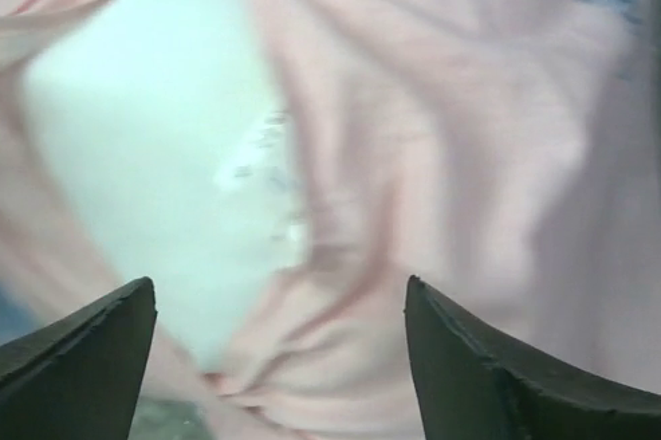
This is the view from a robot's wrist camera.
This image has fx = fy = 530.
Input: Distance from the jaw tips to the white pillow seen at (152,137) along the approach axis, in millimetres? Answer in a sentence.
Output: Along the tool axis, the white pillow seen at (152,137) sits beyond the tool tip by 96 millimetres.
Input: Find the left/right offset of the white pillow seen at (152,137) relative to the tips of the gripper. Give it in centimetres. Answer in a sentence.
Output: Centering the tool tip on the white pillow seen at (152,137) calls for a sideways translation of 5.9 centimetres to the left.
